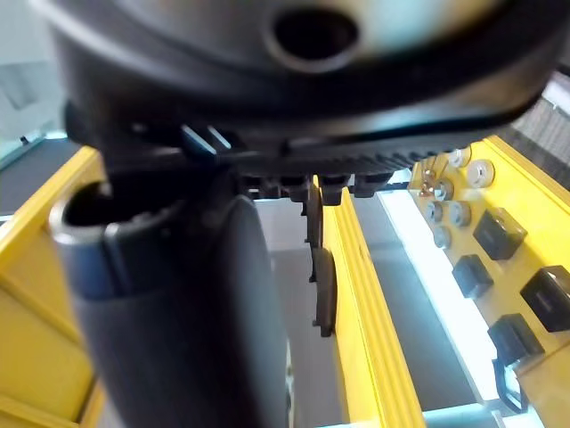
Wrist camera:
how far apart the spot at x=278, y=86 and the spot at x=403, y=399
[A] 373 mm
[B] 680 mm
[A]
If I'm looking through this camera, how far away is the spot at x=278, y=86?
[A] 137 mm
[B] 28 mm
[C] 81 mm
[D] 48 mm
[D]
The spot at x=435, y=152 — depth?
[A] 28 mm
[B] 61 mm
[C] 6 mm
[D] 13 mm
[B]
